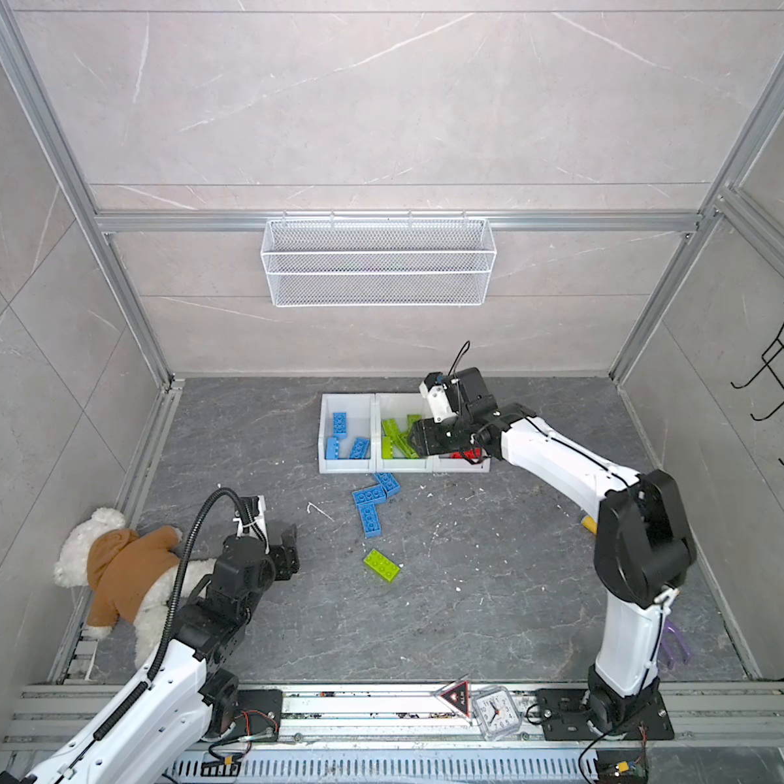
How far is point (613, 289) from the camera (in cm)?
108.0
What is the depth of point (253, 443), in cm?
109.8
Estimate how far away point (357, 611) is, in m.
0.86
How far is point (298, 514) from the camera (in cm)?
98.2
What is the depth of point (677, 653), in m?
0.81
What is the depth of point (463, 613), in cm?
85.7
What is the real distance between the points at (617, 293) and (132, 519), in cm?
118.0
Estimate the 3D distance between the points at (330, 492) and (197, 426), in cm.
37.4
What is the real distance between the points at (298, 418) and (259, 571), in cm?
54.5
